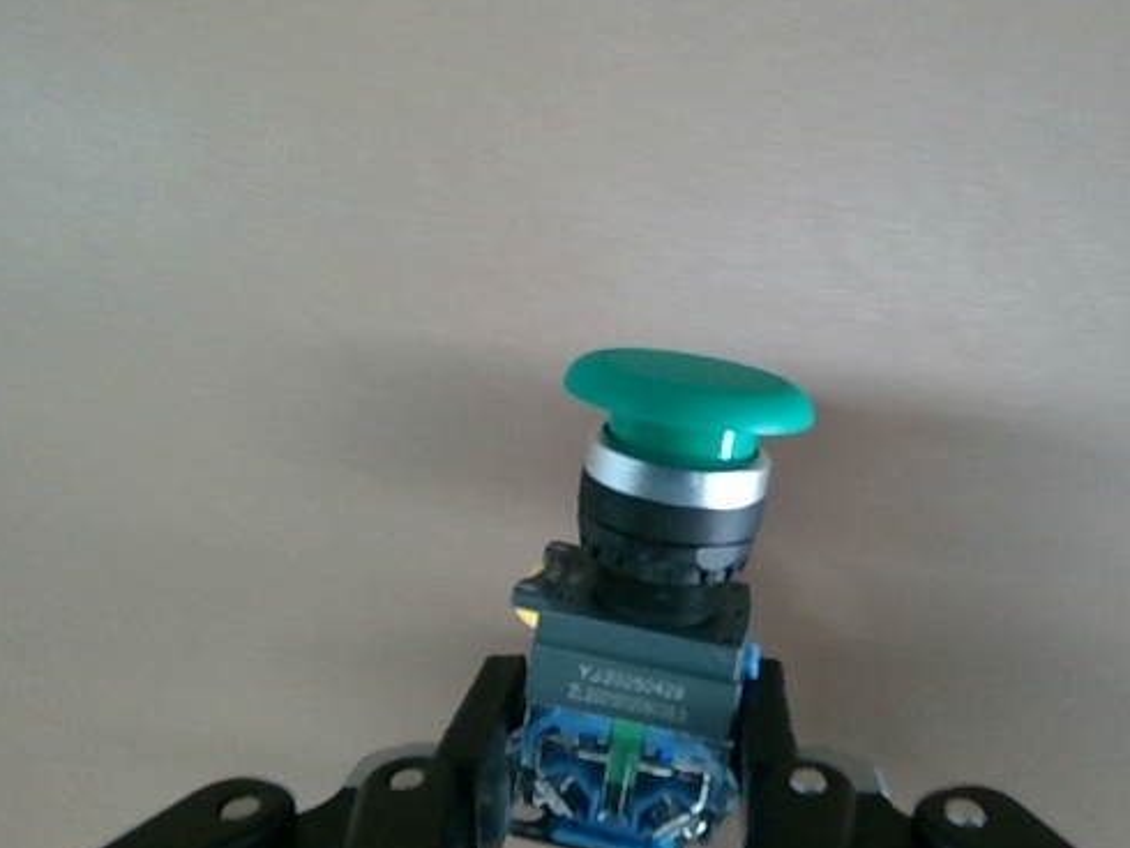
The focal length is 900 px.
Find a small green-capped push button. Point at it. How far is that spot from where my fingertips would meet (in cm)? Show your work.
Where the fingertips would meet: pixel (636, 713), depth: about 16.4 cm
Small green-capped push button: pixel (681, 409), depth: about 13.1 cm
Ahead = object depth - fingertip depth = 13.1 - 16.4 = -3.3 cm
Right of the fingertips: about 0.9 cm
Down from the fingertips: about -5.7 cm
Distance = sqrt(ahead^2 + right^2 + down^2) = sqrt((-3.3)^2 + 0.9^2 + (-5.7)^2) = 6.6 cm
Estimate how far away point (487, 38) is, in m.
0.21
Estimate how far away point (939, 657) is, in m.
0.20
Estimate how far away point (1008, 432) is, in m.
0.20
